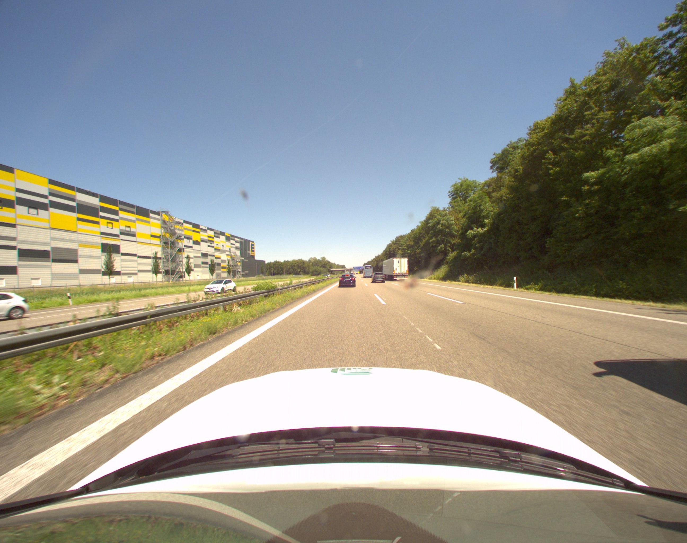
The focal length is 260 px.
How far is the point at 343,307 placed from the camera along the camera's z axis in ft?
38.0

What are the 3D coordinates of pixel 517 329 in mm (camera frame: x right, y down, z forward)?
(4431, 1528, 6735)

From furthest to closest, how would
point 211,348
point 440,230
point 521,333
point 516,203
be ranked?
point 440,230 → point 516,203 → point 521,333 → point 211,348

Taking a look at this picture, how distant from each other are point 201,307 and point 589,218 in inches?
942

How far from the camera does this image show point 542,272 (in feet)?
70.9

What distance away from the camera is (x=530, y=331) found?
6.41 m

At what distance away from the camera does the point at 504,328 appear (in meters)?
6.80

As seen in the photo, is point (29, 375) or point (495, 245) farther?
point (495, 245)

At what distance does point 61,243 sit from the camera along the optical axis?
224ft

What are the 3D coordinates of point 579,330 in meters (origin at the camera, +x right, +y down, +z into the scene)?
(5.74, 1.48, 6.38)

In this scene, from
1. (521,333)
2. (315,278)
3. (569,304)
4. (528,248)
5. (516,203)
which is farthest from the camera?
(315,278)

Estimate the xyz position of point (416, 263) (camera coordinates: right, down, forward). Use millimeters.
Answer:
(18529, -1600, 69681)

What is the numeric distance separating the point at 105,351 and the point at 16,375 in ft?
3.69

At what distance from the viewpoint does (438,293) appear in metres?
18.6

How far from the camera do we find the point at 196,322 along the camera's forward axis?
7286 millimetres

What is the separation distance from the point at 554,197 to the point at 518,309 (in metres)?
19.2

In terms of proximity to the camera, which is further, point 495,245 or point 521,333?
point 495,245

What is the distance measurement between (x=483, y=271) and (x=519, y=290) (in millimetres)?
14664

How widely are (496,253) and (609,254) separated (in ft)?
45.7

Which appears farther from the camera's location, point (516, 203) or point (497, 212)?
point (497, 212)

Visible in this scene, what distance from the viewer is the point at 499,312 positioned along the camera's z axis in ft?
30.9

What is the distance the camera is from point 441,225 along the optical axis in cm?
4946

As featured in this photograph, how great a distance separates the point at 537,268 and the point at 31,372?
2930cm
